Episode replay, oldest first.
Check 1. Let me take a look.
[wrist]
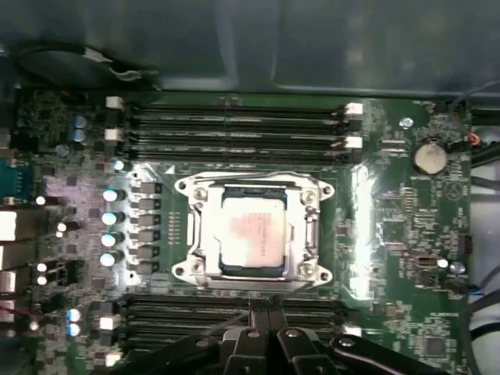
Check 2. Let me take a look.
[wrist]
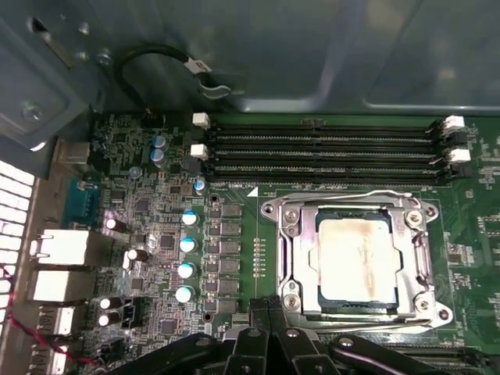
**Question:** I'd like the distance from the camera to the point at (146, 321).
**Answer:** 16.7 cm.

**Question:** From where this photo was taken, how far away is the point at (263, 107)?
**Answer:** 19.9 cm.

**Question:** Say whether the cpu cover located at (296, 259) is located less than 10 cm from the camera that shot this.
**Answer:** Nope.

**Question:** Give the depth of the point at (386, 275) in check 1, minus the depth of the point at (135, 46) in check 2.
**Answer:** 5.6 cm.

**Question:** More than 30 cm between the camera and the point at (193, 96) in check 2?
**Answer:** Nope.

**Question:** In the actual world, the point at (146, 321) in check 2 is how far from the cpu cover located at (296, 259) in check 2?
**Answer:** 8.8 cm.

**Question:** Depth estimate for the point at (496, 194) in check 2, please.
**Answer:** 18.2 cm.

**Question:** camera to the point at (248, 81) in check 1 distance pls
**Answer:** 19.1 cm.

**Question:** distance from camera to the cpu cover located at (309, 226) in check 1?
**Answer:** 19.7 cm.

